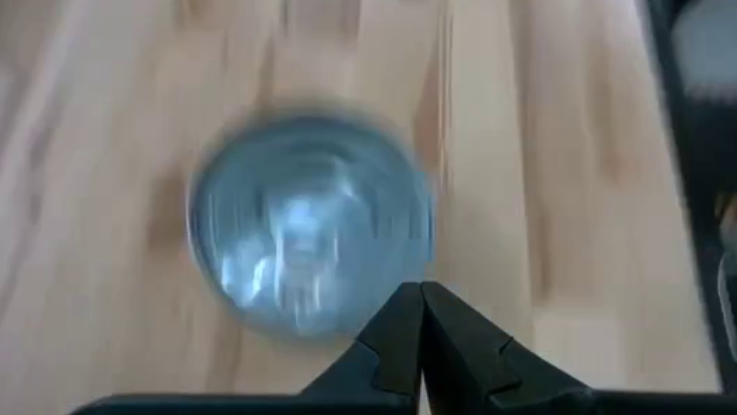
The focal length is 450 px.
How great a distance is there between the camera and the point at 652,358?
0.20 metres

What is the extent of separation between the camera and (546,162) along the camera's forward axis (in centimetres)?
22.4

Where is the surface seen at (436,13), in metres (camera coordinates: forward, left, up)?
(0.246, -0.037, 0.104)

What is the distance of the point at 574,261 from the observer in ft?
0.68

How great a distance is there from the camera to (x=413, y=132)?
8.48 inches

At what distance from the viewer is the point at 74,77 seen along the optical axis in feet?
0.63

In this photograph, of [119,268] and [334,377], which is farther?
[119,268]

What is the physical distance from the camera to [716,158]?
0.25 meters

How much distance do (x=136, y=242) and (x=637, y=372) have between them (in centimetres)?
21.6

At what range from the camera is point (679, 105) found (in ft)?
0.85

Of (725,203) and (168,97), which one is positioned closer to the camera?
(168,97)

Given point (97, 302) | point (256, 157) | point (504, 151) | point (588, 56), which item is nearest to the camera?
point (97, 302)

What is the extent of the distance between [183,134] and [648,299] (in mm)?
223

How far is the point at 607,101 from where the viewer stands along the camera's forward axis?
24.8 centimetres

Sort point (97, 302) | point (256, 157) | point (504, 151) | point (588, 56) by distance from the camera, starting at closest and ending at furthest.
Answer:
point (97, 302) → point (256, 157) → point (504, 151) → point (588, 56)

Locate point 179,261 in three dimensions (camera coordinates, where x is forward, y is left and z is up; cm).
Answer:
(17.3, 7.2, -2.1)

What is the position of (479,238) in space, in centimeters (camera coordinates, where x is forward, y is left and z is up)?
(20.2, -5.0, -1.4)

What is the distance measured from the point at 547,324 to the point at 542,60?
0.473 feet

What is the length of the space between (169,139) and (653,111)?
253 millimetres

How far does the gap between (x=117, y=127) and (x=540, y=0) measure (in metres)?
0.23

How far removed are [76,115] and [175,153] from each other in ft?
0.14

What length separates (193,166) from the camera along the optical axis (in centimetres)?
18.8

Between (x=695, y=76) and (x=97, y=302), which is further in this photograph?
(x=695, y=76)
